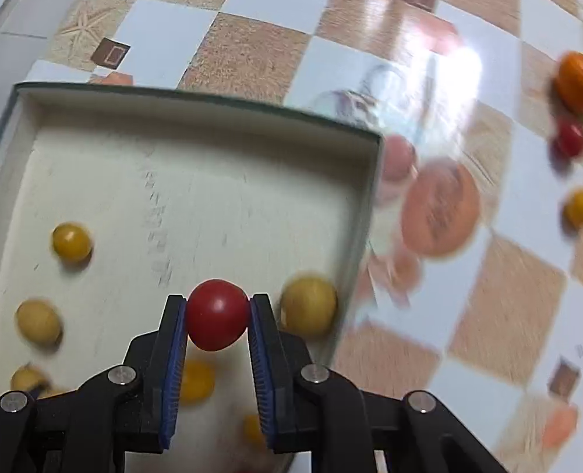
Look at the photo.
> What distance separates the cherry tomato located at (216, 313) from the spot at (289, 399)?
Close to 1.8 in.
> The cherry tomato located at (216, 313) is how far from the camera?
4.4 in.
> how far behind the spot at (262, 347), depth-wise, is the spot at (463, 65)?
Just about 3.2 in.
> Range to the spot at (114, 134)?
That's 7.0 in.
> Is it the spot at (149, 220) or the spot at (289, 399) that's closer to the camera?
The spot at (289, 399) is the nearer one.
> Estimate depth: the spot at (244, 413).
Around 6.3 in.
